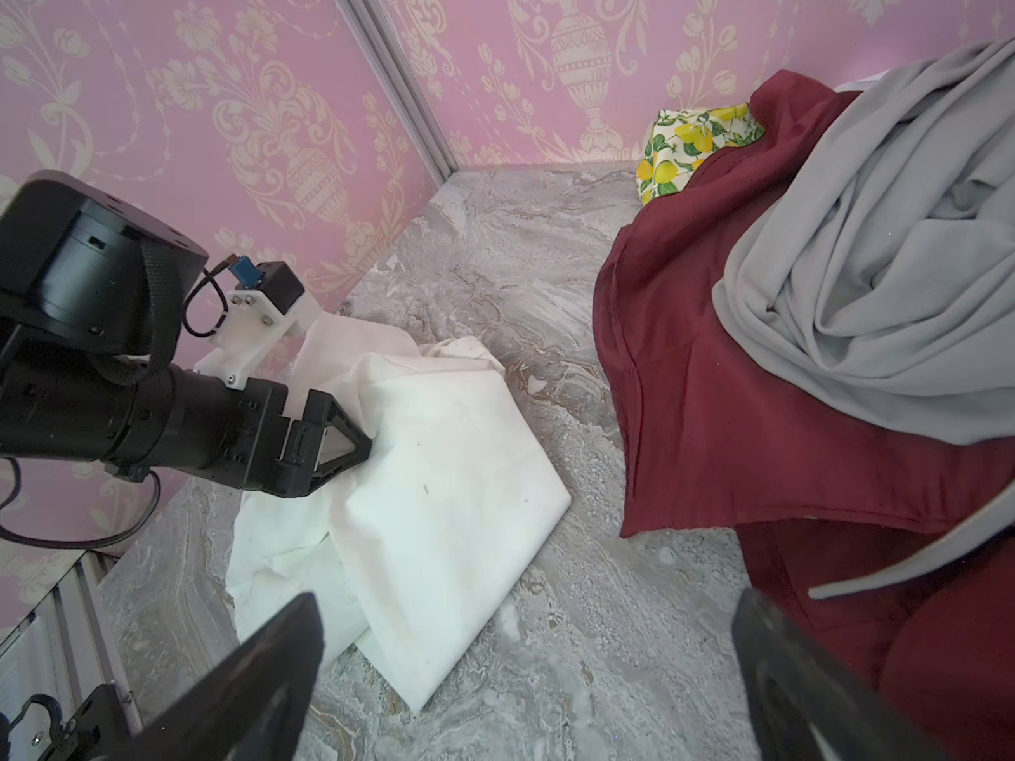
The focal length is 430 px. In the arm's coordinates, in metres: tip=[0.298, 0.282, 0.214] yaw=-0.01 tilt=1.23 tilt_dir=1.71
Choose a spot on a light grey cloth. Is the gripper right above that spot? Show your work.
Light grey cloth: at (923, 286)
Spot straight below the gripper: (658, 711)
Offset right in the picture ≈ 0.167 m
Offset up in the picture ≈ 0.133 m
Picture right, in the arm's axes = (cos(yaw), sin(yaw)) = (cos(-0.01), sin(-0.01)) = (1.000, -0.010)
Picture up, in the arm's axes = (-sin(yaw), cos(yaw)) = (0.010, 1.000)
Move = offset right × picture right + offset up × picture up = 0.167 × (1.000, -0.010) + 0.133 × (0.010, 1.000) = (0.168, 0.131) m
Goal = tip + move = (0.298, 0.282) + (0.168, 0.131) = (0.466, 0.413) m
Length of the move = √(0.168² + 0.131²) = 0.213 m
Lined up (within 0.02 m)? 0.213 ≥ 0.02, so no
